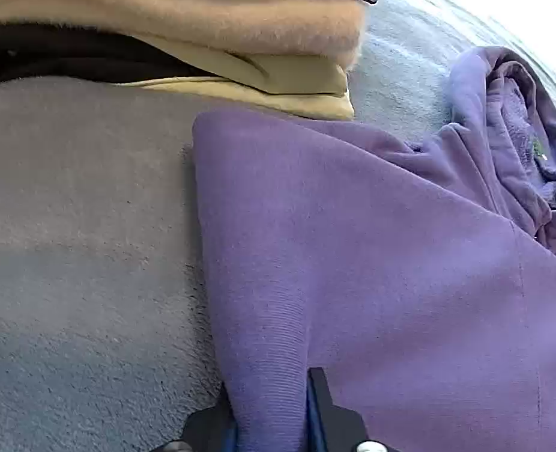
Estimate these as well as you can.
Q: At what distance from the camera does the spot at pixel (111,445) appear? [centimetres]
A: The spot at pixel (111,445) sits about 9.0 cm away.
Q: How much more distant than the spot at pixel (207,158) is the spot at pixel (154,94)? [centimetres]
A: Estimated 5.0 cm.
Q: Looking at this photo, what's the depth of the purple zip hoodie at (389,241)? [centimetres]
A: 14.5 cm, roughly.
